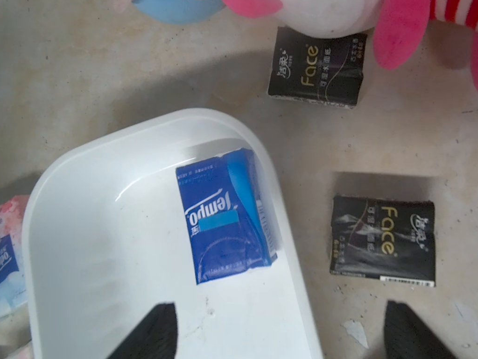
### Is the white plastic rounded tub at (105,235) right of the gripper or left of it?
Left, judging by the image.

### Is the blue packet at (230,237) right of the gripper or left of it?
Left, judging by the image.

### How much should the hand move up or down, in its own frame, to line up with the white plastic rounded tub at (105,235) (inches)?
Go 3.1 inches down.

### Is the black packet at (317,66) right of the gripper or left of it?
Right, judging by the image.

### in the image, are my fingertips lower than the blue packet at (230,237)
Yes.

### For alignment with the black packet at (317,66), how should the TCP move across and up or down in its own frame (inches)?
Move 1.3 inches right and 1.5 inches up.

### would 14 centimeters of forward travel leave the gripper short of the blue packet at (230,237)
No.

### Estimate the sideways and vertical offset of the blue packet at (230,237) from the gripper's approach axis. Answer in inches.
Move 0.9 inches left and 1.9 inches down.

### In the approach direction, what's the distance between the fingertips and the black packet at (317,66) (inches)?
Close to 5.8 inches.

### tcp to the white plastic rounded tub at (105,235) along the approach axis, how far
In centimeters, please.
That'd be 12.4 centimeters.

